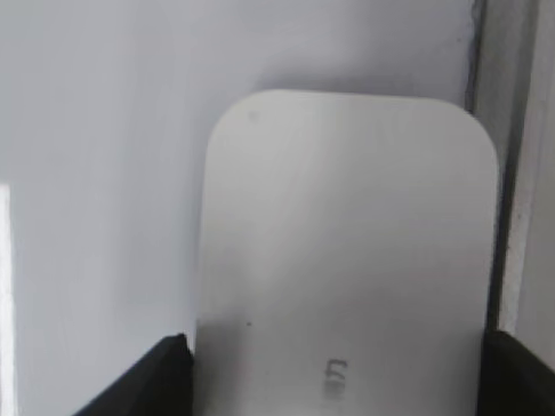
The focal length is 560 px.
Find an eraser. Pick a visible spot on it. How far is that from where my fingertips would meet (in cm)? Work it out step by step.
Where the fingertips would meet: pixel (332, 371), depth ≈ 12.1 cm
Eraser: pixel (347, 332), depth ≈ 11.3 cm
Ahead = object depth - fingertip depth = 11.3 - 12.1 = -0.8 cm
Right of the fingertips ≈ 0.3 cm
Down from the fingertips ≈ -1.0 cm
Distance = sqrt(ahead^2 + right^2 + down^2) = sqrt((-0.8)^2 + 0.3^2 + (-1.0)^2) = 1.3 cm
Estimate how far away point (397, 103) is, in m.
0.11
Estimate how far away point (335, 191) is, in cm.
11.3
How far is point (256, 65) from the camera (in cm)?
15.3
